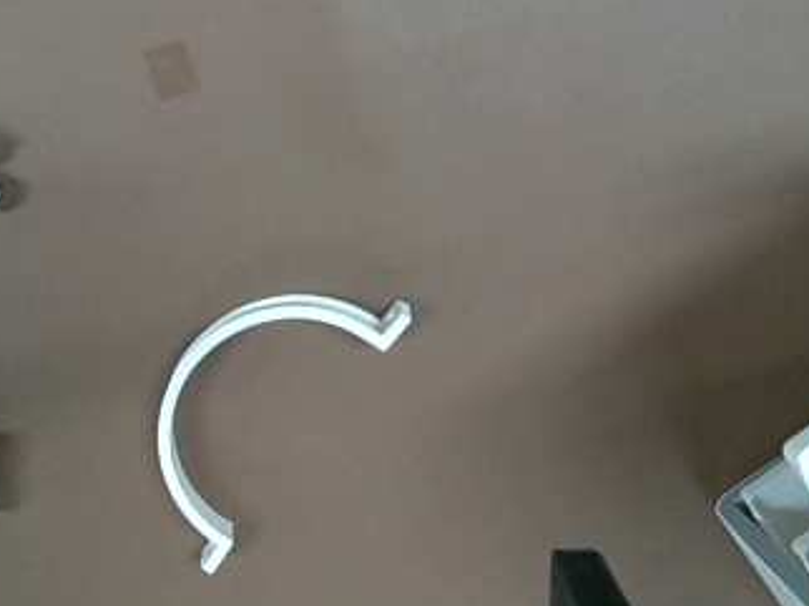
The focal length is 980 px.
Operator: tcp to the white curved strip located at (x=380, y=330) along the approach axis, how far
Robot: 15.7 in
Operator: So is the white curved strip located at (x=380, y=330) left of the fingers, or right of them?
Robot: right
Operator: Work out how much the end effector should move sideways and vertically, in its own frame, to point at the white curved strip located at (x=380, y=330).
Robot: right 1.5 in, down 1.8 in
